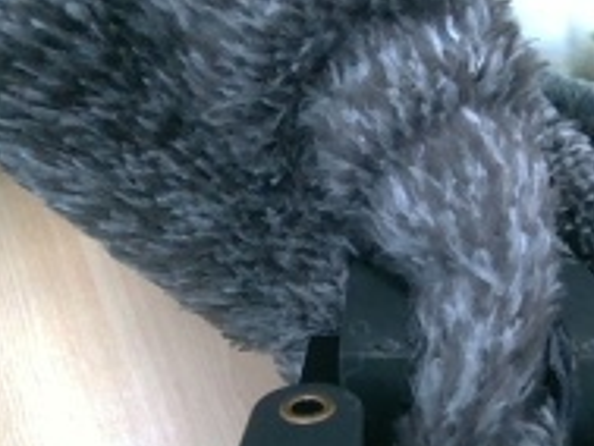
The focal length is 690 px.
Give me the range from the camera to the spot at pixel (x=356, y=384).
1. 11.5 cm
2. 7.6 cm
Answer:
2.
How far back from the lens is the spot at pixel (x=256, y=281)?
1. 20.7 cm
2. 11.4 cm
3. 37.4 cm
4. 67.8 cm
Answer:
2.
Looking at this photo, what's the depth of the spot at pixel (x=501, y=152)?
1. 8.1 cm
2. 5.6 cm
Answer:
1.
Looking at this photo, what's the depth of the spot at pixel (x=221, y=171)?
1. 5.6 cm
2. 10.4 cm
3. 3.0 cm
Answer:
2.
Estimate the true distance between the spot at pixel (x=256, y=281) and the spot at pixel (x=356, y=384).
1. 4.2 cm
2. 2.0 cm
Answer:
1.
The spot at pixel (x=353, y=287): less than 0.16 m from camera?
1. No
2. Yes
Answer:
2.
